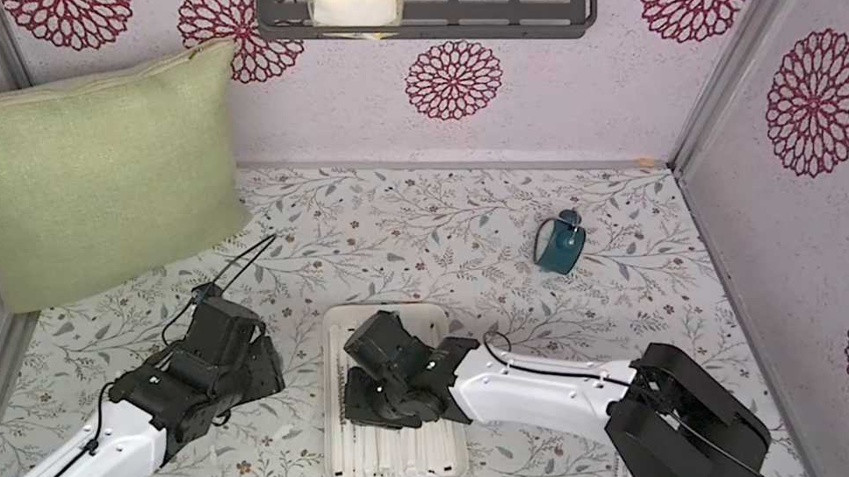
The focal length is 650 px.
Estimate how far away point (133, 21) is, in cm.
105.2
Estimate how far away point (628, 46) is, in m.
1.105
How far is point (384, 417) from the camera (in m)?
0.802
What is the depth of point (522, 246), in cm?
112.7
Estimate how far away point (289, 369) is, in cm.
97.4
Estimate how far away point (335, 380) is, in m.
0.950
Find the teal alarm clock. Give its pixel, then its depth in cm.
(567, 236), 102.3 cm
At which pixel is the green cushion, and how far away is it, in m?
(129, 169), 0.834 m
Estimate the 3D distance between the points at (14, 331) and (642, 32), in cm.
114.3
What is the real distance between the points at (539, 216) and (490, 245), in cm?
11.7
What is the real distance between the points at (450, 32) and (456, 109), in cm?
27.4
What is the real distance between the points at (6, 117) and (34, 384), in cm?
40.8
